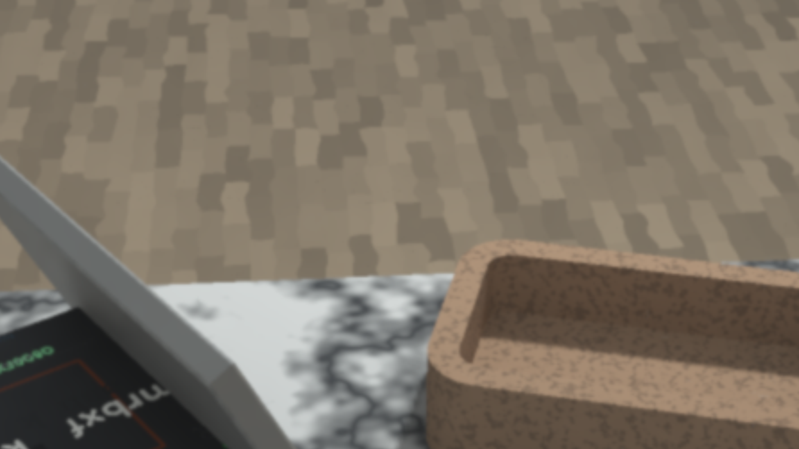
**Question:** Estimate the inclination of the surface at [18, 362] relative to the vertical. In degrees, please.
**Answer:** 90 degrees.

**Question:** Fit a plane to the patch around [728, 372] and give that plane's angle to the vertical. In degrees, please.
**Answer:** 90 degrees.

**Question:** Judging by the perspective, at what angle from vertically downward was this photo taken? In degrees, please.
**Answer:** 59 degrees.

